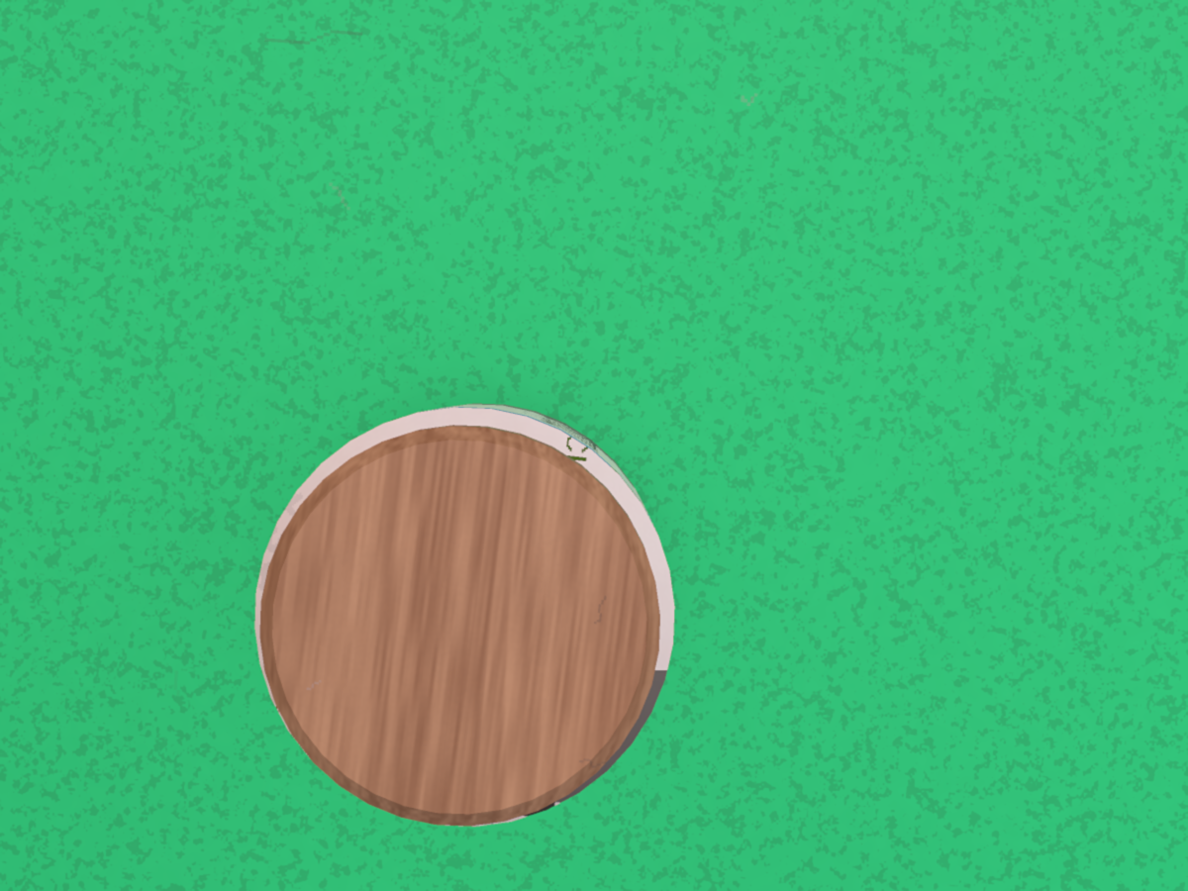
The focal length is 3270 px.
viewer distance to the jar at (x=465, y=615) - 470 millimeters
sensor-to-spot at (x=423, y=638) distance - 470 millimeters
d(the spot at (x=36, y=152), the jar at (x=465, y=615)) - 157 millimeters
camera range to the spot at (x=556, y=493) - 470 millimeters
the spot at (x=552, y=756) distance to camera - 471 millimeters
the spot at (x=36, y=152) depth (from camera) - 581 millimeters
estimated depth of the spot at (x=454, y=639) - 470 millimeters
